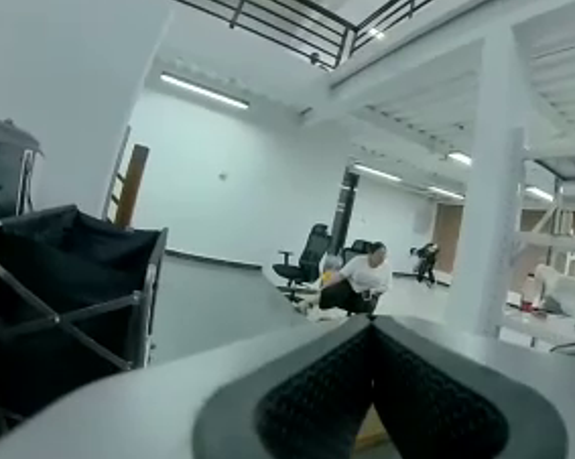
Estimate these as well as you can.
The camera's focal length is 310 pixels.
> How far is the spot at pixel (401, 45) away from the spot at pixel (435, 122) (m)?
1.77
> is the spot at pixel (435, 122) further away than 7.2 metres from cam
Nope.
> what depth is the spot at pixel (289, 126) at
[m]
4.71
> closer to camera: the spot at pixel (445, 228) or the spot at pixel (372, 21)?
spot at pixel (372, 21)
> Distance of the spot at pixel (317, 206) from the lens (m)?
5.04
